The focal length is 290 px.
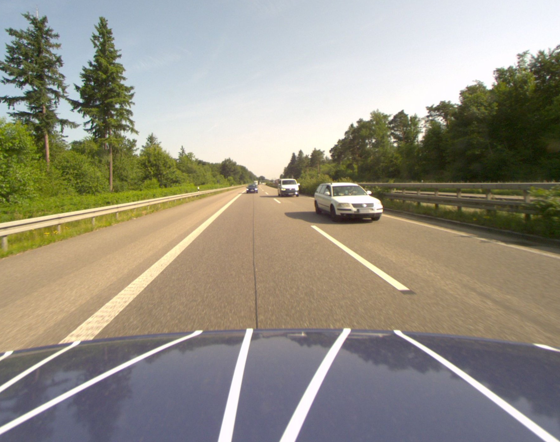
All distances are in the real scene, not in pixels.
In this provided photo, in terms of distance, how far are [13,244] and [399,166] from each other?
7124 centimetres

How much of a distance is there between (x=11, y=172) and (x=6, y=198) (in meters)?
1.01

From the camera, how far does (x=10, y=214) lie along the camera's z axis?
8.80 meters

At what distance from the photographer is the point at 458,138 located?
41.4 metres

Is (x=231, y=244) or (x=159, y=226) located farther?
(x=159, y=226)

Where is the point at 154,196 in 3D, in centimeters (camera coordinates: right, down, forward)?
(-976, -189, 2111)

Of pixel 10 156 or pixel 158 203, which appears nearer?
pixel 10 156

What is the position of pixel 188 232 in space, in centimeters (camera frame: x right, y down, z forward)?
(-330, 38, 1000)

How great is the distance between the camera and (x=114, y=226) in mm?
11403

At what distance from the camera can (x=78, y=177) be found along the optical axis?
35372mm

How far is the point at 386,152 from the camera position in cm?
7710

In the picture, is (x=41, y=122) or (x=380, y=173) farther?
(x=380, y=173)

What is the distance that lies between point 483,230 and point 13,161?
15430mm

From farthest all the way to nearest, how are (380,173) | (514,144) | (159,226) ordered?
1. (380,173)
2. (514,144)
3. (159,226)

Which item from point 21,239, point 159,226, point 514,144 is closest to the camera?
point 21,239

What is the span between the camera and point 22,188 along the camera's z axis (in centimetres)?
1037

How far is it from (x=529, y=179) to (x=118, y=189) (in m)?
60.6

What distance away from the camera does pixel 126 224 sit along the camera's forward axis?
482 inches

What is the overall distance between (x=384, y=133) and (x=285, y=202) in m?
67.1

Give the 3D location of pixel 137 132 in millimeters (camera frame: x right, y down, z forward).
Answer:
(-25291, -15582, 46744)

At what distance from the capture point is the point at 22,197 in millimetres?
10416

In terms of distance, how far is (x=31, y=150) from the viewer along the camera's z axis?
10.1 metres

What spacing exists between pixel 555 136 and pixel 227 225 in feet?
143
